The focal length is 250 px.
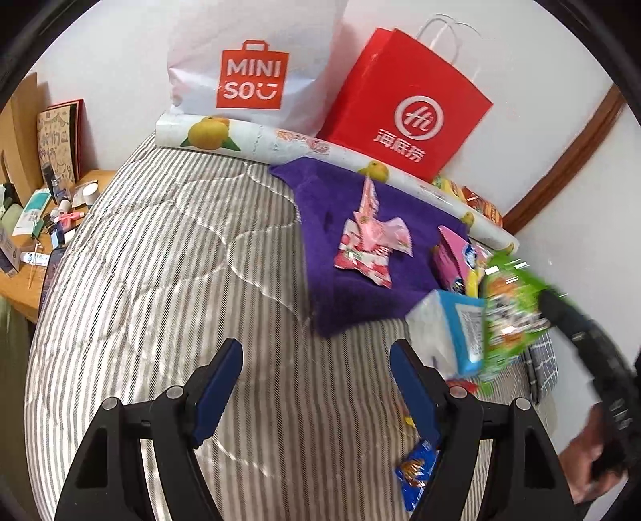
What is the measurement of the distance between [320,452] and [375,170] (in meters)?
0.358

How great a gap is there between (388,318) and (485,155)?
551mm

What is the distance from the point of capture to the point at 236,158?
0.310 meters

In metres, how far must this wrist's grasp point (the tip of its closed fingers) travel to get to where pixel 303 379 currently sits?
0.070

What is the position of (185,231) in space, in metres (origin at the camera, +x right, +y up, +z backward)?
(-0.128, 0.045, -0.214)

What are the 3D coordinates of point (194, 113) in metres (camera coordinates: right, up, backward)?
(-0.166, 0.225, -0.252)

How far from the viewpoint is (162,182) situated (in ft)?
0.766

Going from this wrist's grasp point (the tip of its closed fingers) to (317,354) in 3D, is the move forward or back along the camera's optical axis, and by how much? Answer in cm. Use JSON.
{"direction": "forward", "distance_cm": 6.9}

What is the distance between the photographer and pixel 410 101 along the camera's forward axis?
0.945ft

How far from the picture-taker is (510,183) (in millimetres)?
531

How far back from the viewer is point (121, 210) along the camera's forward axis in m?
0.192

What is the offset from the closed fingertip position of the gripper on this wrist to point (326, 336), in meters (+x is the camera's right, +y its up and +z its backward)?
(0.010, -0.017, -0.081)

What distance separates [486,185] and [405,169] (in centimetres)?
36.8

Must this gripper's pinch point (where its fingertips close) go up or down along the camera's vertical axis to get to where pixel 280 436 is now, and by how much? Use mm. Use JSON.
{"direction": "down", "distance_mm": 79}

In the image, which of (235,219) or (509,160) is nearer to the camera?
(235,219)

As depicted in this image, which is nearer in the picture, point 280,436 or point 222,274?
point 280,436

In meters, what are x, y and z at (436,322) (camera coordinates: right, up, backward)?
(0.116, -0.043, -0.216)

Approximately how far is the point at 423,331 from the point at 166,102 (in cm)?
56.9

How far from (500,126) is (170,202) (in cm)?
69.0

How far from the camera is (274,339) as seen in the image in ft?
0.633

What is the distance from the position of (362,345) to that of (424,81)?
37.9 centimetres

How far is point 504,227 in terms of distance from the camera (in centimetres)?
65.4

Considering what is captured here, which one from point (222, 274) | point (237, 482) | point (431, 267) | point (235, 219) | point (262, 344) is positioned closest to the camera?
point (237, 482)

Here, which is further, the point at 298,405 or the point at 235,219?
the point at 235,219

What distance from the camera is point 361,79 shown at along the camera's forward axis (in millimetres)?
269

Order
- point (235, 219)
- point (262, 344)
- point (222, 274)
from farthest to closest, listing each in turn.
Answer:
point (235, 219)
point (222, 274)
point (262, 344)

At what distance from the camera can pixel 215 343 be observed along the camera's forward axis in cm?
17.1
